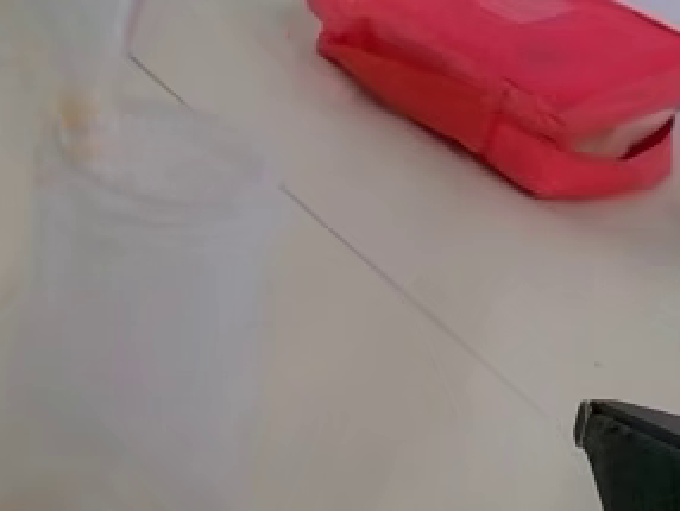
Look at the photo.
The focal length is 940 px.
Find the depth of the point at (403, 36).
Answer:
The depth is 63.0 cm.
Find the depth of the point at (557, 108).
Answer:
The depth is 58.5 cm.
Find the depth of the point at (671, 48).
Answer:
The depth is 69.7 cm.
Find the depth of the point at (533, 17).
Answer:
The depth is 68.5 cm.
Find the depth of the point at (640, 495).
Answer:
The depth is 9.2 cm.
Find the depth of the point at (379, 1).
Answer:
The depth is 65.3 cm.
